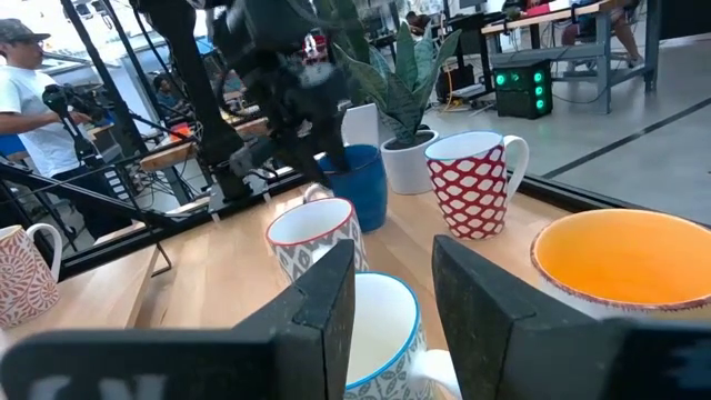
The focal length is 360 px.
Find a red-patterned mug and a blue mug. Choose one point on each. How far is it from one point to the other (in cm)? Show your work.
Red-patterned mug: pixel (474, 192), depth: about 37.4 cm
Blue mug: pixel (359, 185), depth: about 46.5 cm
Difference in the image plane: about 11.8 cm
Depth difference = 46.5 - 37.4 = 9.1 cm
Total distance = sqrt(difference in the image plane^2 + depth difference^2) = sqrt(11.8^2 + 9.1^2) = 14.9 cm
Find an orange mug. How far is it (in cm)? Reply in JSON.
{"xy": [623, 259], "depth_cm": 21.5}
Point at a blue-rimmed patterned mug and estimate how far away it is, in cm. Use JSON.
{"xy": [396, 370], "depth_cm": 16.1}
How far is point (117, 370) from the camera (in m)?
0.035
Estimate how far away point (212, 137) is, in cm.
65.8
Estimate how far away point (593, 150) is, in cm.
235.1
